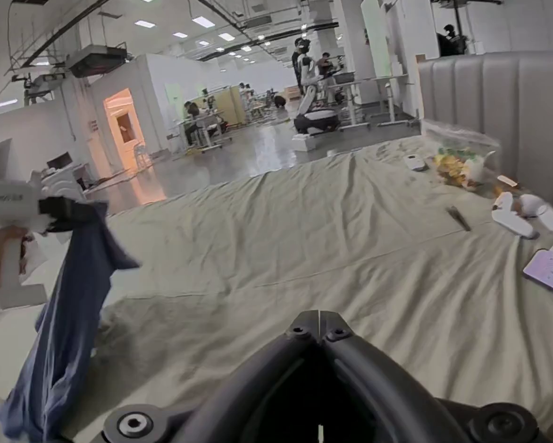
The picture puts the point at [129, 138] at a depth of 6.88 m.
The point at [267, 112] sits 6.82 m from the camera.
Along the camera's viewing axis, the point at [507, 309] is 0.29 m out.
